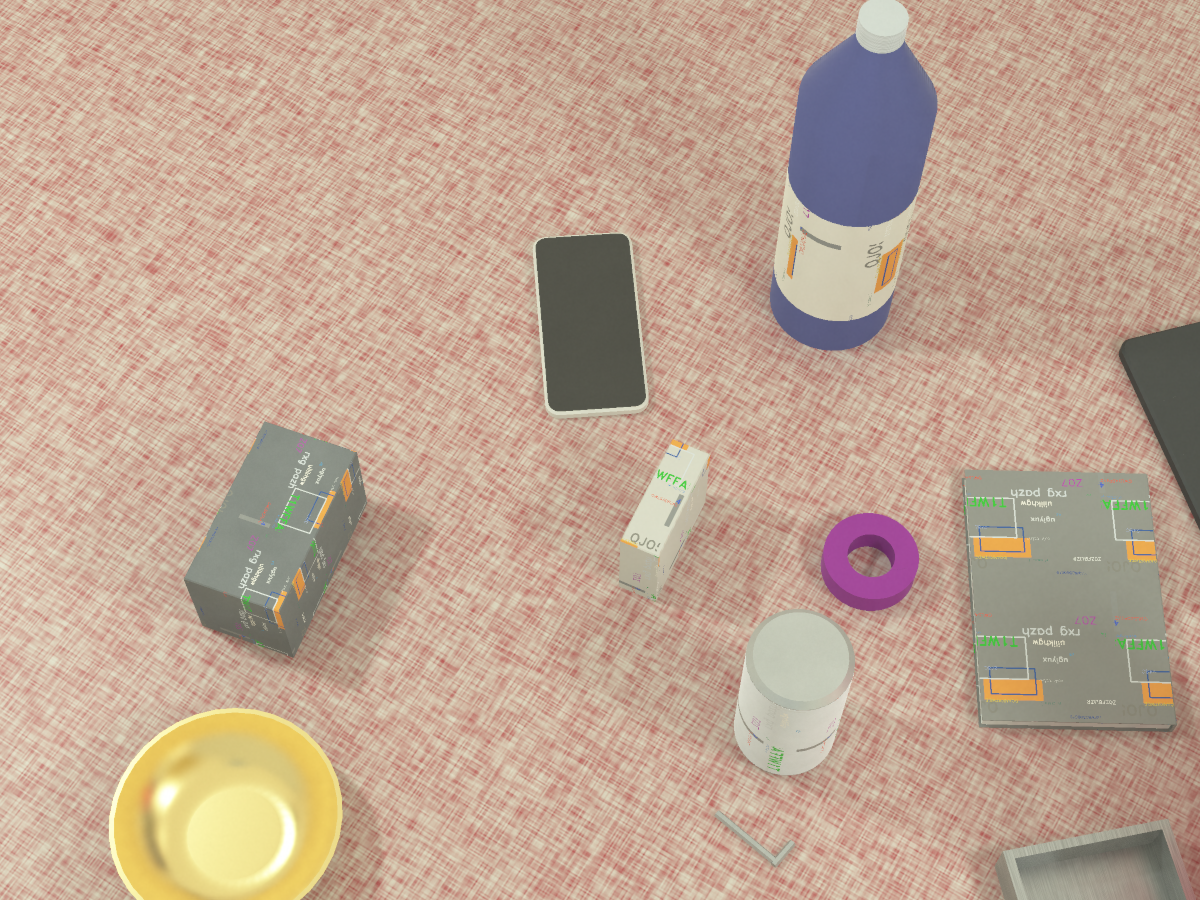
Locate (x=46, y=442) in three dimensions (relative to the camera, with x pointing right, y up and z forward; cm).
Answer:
(-38.8, 0.5, 144.8)

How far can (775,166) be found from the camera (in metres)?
1.566

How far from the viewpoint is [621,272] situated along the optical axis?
150.9cm

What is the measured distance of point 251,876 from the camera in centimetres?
129.5

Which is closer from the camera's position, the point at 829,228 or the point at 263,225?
the point at 829,228

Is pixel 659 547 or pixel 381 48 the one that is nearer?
pixel 659 547

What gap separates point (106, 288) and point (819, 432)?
52.9cm

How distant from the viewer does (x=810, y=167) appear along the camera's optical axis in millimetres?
1322

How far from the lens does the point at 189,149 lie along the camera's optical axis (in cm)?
157.0

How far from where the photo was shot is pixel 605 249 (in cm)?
151.9

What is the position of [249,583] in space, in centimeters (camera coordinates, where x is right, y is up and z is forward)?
(-22.3, -8.5, 131.4)

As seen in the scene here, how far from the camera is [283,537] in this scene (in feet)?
4.362

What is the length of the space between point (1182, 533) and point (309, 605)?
0.597m

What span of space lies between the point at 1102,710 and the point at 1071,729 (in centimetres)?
2.4

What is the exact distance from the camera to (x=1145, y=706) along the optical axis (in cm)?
134.3

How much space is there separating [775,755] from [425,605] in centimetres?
26.0

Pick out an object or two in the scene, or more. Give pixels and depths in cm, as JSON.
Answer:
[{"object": "box", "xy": [663, 520], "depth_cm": 134.2}, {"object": "book", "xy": [1066, 602], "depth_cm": 137.8}]

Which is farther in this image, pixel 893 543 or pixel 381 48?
pixel 381 48
